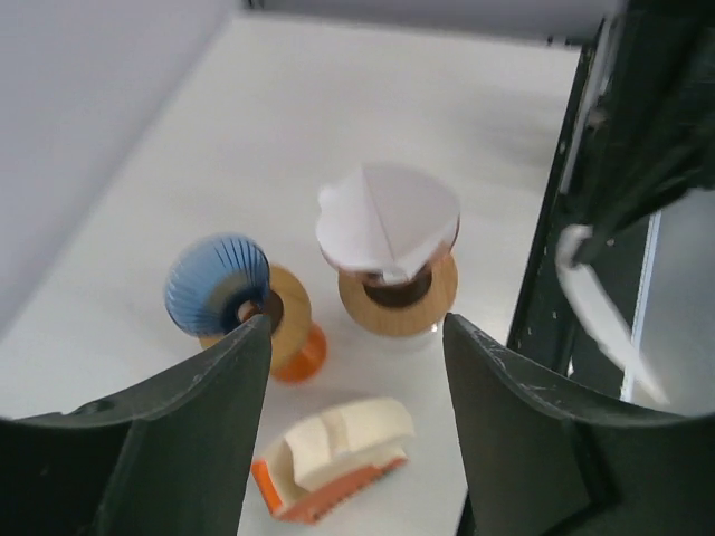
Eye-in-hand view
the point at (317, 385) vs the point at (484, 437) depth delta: 17.6 inches
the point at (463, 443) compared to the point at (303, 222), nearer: the point at (463, 443)
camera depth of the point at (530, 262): 22.8 inches
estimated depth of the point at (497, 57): 29.6 inches
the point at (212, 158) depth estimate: 29.9 inches
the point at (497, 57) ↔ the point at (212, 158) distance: 20.7 inches
